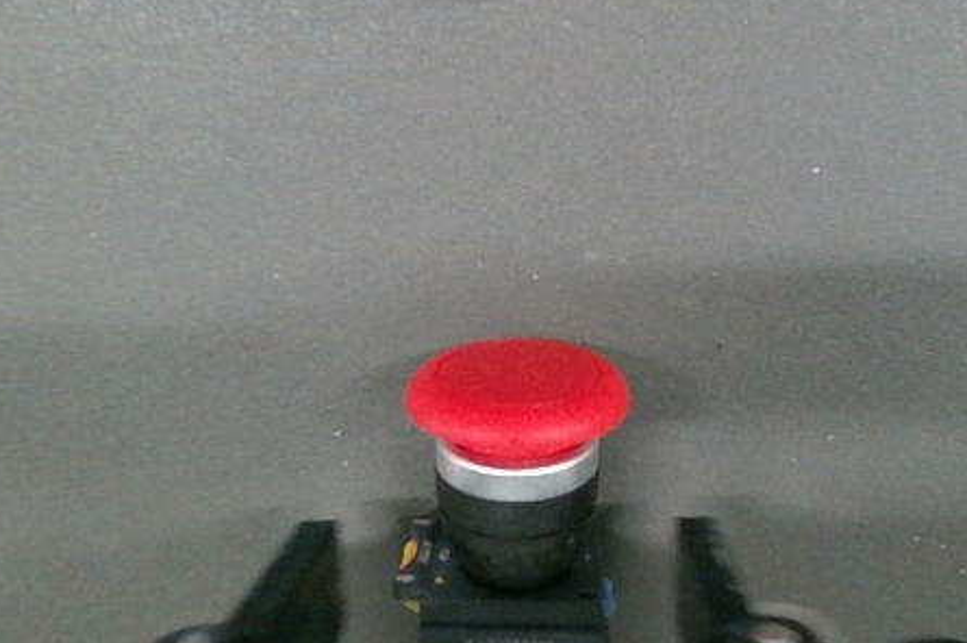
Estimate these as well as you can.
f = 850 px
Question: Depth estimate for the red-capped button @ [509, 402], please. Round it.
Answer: Roughly 0.14m.

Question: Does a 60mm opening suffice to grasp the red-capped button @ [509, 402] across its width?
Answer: Yes.

